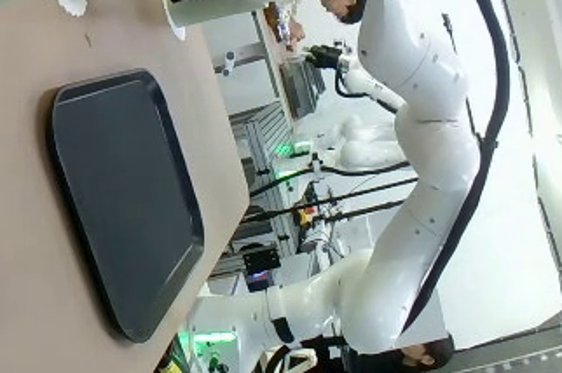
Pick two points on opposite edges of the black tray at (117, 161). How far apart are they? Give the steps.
Actual size ≈ 26.6 cm
Edge pixels: (92, 80), (166, 311)
Size in the image = √((166 − 92)² + (311 − 80)²) = 243 px
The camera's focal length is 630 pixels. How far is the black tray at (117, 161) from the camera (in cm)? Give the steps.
Depth = focal length × actual size ÷ size in the image = 630 × 26.6 ÷ 243 = 69.0 cm
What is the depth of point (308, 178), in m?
2.999
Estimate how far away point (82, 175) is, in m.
0.596
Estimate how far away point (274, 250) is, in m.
2.940
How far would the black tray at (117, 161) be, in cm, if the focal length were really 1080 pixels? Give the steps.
Depth = focal length × actual size ÷ size in the image = 1080 × 26.6 ÷ 243 = 118.2 cm
